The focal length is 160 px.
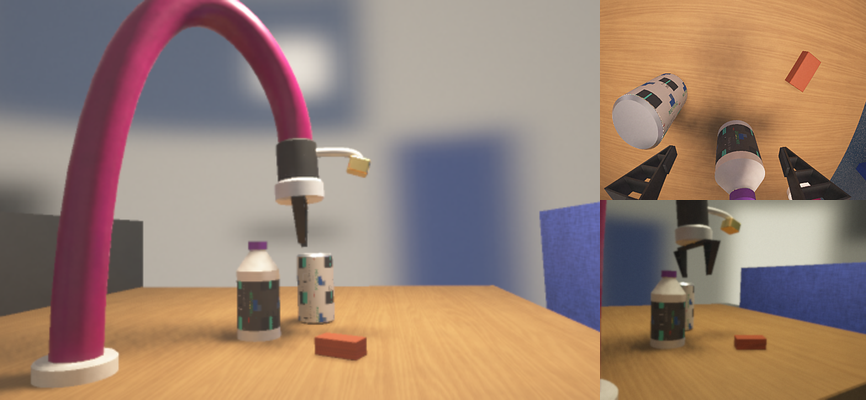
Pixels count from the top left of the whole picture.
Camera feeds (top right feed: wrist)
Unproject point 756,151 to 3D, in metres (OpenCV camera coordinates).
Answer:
(0.033, 0.071, 0.209)

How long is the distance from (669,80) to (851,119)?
0.379 meters

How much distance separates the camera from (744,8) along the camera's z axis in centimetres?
21.6

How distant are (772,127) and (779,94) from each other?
6.4cm

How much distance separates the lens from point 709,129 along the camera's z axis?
0.283 m

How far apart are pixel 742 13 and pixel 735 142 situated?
0.190 m

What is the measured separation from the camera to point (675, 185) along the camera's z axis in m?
0.335

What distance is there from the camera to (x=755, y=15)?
8.68 inches

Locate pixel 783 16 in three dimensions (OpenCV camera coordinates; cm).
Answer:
(8.2, -13.3, 22.2)

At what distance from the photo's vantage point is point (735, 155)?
18.9 centimetres

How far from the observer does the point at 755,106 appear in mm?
271

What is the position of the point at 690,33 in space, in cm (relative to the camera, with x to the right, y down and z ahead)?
(-6.5, -10.2, 22.6)

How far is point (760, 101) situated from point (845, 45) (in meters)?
0.202

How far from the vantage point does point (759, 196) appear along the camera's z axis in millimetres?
358

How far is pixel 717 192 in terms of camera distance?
0.345 metres

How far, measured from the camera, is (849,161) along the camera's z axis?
4.353 ft
